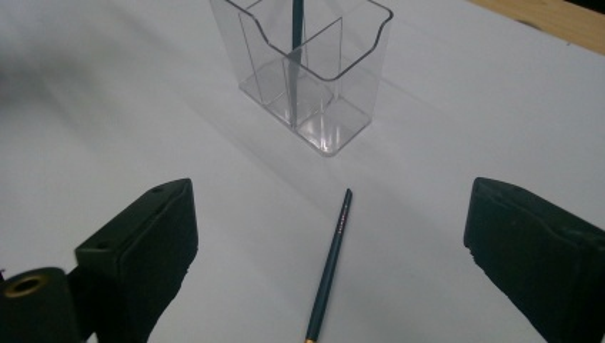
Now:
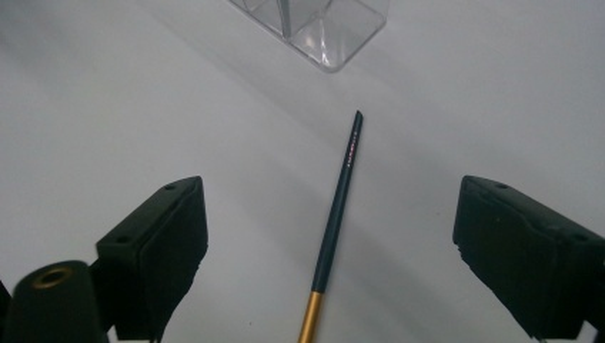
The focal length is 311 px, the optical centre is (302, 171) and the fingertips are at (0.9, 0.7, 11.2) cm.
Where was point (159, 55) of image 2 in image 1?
[188, 133]
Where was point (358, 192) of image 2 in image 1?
[347, 255]
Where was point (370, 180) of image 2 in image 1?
[357, 245]
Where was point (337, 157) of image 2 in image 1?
[330, 225]
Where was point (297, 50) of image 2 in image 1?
[301, 138]
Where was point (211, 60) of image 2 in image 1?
[231, 140]
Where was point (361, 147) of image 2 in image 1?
[351, 218]
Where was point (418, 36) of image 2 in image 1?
[397, 133]
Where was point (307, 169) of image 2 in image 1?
[305, 234]
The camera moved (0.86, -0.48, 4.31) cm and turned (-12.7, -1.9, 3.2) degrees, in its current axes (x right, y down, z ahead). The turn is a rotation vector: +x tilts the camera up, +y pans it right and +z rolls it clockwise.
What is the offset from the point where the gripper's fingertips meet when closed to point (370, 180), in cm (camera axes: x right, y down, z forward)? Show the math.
In image 1: (357, 245)
Lens distortion: small
Corrected for the turn = (357, 245) rotated by (12.7, 1.9, -3.2) degrees = (368, 172)
Parallax in y = 172 - 180 = -8 px, too small to triangulate
Estimated depth ≈ 18.4 cm
Right of the camera = (x - centre x) × depth / focal length = (370 - 302) × 18.4 / 311 = 4.0 cm
Down from the camera = (y - centre y) × depth / focal length = (180 - 171) × 18.4 / 311 = 0.5 cm
From the fingertips = (right, down, depth) - fingertips = (4.0, 0.5, 18.4) - (0.9, 0.7, 11.2) = (3.1, -0.2, 7.2) cm
Would the fingertips close on that exact spot? no
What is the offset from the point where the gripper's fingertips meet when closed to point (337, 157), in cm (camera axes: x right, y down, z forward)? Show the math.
In image 1: (330, 225)
Lens distortion: small
Corrected for the turn = (330, 225) rotated by (12.7, 1.9, -3.2) degrees = (341, 154)
Parallax in x = 341 - 337 = 4 px, too small to triangulate
Estimated depth ≈ 19.1 cm
Right of the camera = (x - centre x) × depth / focal length = (337 - 302) × 19.1 / 311 = 2.1 cm
Down from the camera = (y - centre y) × depth / focal length = (157 - 171) × 19.1 / 311 = -0.9 cm
From the fingertips = (right, down, depth) - fingertips = (2.1, -0.9, 19.1) - (0.9, 0.7, 11.2) = (1.2, -1.6, 7.9) cm
Would the fingertips close on that exact spot? no
